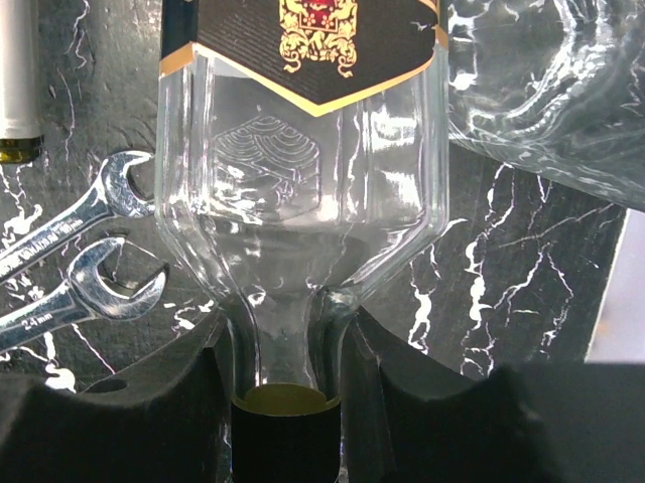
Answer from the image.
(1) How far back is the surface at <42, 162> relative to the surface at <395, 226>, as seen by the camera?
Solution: 11.0 centimeters
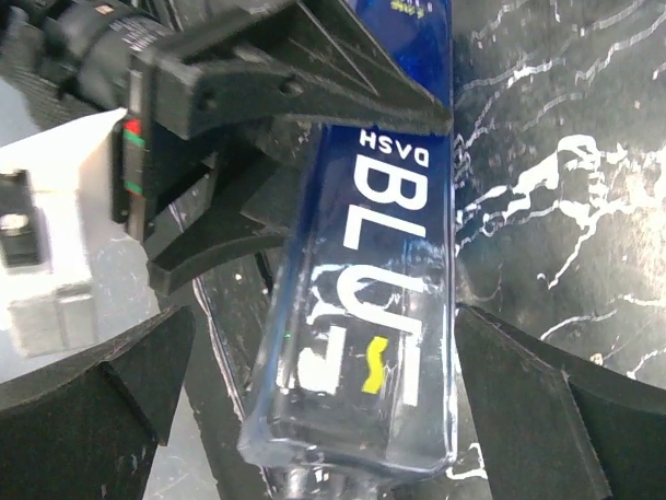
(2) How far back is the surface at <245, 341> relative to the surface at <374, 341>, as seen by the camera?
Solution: 25.3 centimeters
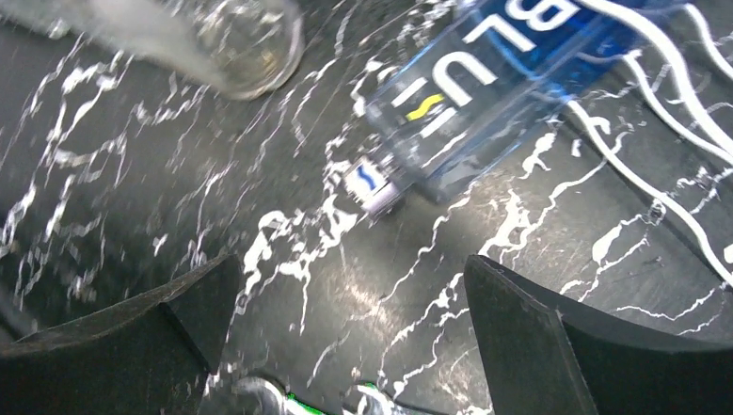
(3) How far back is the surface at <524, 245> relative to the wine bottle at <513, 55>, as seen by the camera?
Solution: 7.2 centimeters
